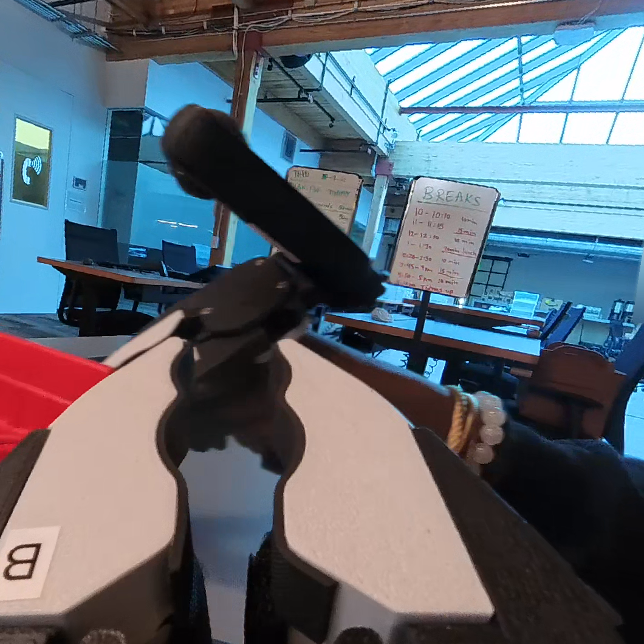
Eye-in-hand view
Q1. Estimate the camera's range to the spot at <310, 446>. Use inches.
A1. about 3 in

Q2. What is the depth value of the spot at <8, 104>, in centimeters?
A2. about 455 cm

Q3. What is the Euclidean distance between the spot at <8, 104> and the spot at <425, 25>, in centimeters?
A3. about 380 cm

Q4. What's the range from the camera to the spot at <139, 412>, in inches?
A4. about 4 in

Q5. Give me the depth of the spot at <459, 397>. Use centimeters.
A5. about 26 cm

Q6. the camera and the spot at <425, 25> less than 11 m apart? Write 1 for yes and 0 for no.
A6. 1

